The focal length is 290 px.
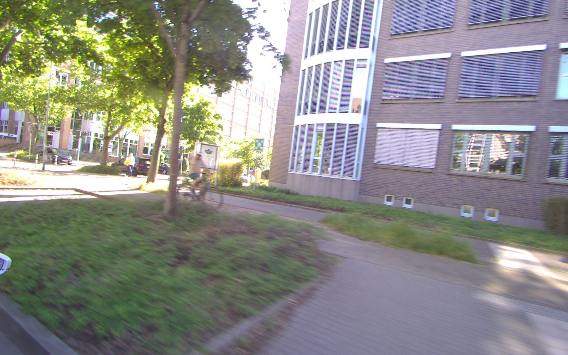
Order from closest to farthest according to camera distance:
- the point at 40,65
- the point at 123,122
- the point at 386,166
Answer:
the point at 40,65, the point at 386,166, the point at 123,122

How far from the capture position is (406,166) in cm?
1584

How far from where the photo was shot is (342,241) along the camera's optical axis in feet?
22.2

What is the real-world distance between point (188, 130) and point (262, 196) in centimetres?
1449

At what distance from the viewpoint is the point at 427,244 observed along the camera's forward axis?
22.0ft

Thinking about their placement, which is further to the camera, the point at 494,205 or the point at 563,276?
the point at 494,205

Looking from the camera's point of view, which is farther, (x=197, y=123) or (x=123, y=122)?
(x=197, y=123)

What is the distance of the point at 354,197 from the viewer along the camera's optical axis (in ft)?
54.1

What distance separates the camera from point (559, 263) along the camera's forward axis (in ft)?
23.2

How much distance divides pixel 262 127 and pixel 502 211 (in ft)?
227

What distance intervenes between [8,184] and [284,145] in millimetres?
13852

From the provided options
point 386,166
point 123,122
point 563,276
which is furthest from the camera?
point 123,122

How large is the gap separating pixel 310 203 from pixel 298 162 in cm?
671

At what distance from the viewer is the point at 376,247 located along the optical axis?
6.51 m

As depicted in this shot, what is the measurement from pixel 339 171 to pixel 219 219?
41.1 feet

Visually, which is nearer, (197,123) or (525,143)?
(525,143)

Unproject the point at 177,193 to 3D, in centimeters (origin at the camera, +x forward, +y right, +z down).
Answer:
(543, -201, 14)

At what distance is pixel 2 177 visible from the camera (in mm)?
9508

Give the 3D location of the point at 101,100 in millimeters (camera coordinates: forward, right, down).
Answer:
(18732, -11831, -5268)

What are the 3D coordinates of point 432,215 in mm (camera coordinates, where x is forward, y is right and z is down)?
(12697, 6421, 1242)

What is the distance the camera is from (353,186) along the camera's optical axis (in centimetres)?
1638

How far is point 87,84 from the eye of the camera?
1923cm

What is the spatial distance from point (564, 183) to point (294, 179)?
42.9 ft
